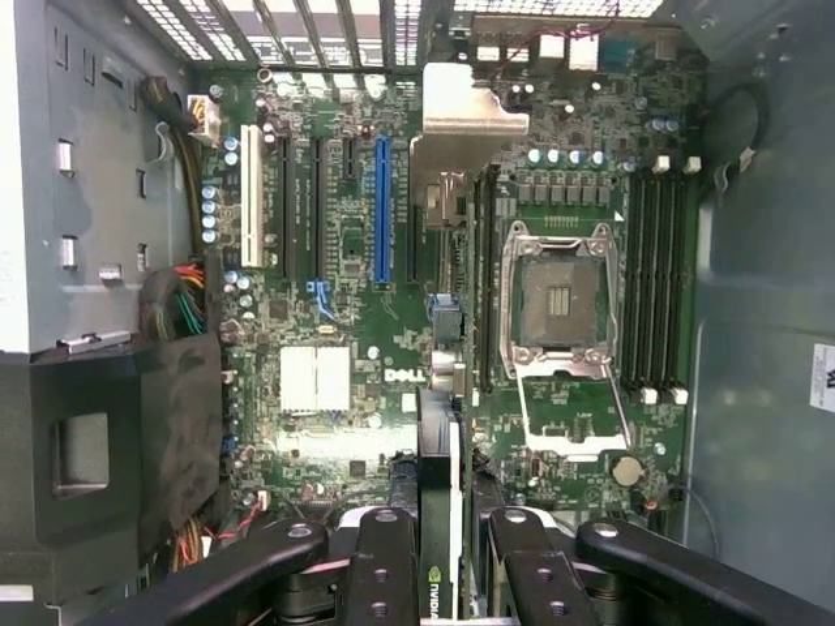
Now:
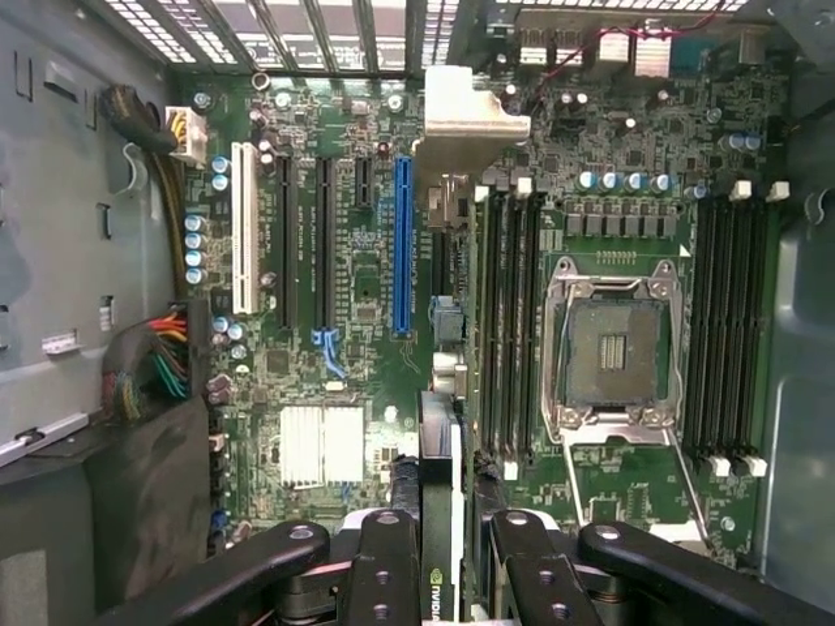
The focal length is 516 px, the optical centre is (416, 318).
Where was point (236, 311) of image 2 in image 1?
[244, 264]
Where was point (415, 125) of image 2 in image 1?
[393, 112]
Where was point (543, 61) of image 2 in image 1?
[496, 58]
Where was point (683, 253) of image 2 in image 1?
[617, 218]
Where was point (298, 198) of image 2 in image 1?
[295, 172]
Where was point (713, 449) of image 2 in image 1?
[644, 382]
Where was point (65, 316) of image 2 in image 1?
[114, 253]
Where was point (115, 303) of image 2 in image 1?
[148, 251]
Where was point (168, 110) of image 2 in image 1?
[190, 98]
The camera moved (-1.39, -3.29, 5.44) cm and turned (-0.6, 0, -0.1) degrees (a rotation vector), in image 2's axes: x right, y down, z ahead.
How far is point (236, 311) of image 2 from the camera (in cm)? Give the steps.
In image 1: (244, 264)
Lens distortion: small
With the camera's turn undone = (244, 264) rotated by (0.6, 0, 0.1) degrees = (244, 258)
Disparity in y = 258 - 311 = -53 px
Pixels from centre = 258 - 318 = -60 px
Depth = (focal length * move down - pixels from centre * move ahead) / disparity = (516 * (-3.29) - (-60) * 5.44) / (-53) = (-1697.64 - (-326.4)) / (-53) = -1371.24 / (-53) = 25.9 cm
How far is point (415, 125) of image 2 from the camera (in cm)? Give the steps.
In image 1: (393, 112)
Lens distortion: small
With the camera's turn undone = (393, 112) rotated by (0.6, 0, 0.1) degrees = (393, 106)
Disparity in x = 393 - 415 = -22 px
Pixels from centre = 393 - 416 = -23 px
Depth = (focal length * move right - pixels from centre * move ahead) / disparity = (516 * (-1.39) - (-23) * 5.44) / (-22) = (-717.24 - (-125.12)) / (-22) = -592.12 / (-22) = 26.9 cm
